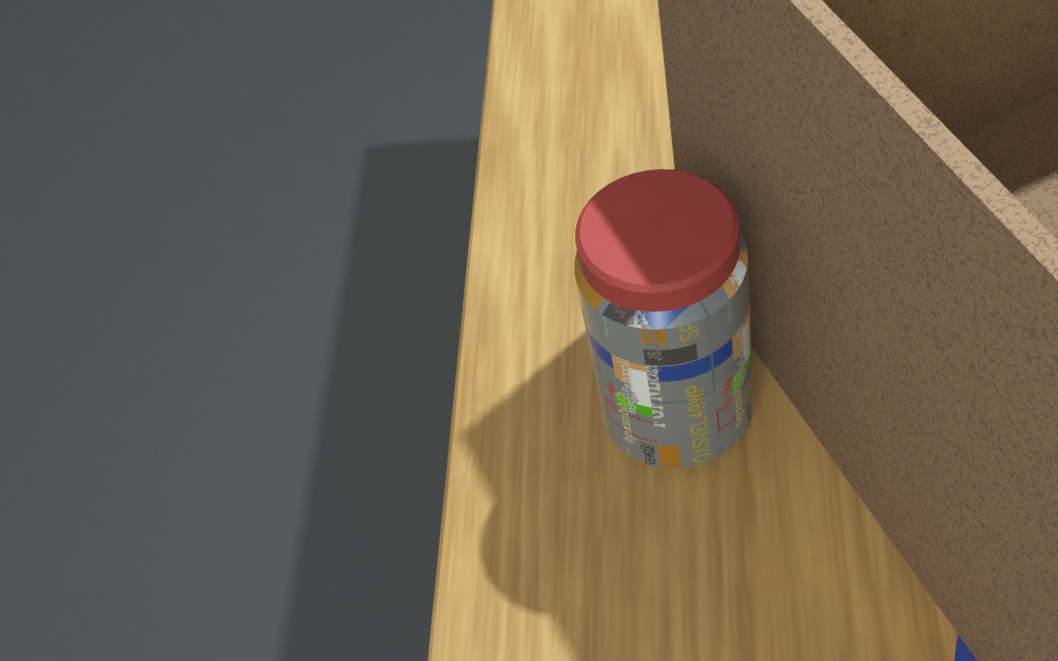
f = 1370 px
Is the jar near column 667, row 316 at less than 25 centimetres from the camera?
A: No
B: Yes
A
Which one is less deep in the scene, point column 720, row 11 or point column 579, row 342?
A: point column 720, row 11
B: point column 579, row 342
A
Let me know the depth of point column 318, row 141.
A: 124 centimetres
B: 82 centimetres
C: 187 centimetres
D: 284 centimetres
C
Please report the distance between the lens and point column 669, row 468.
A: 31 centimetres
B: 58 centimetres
B
